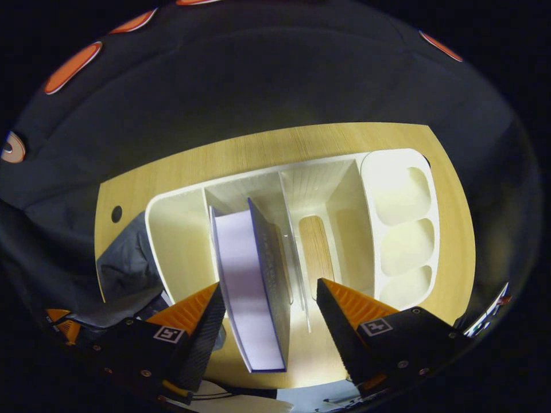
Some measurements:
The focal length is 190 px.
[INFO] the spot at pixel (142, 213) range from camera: 345 millimeters
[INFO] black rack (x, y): not in frame
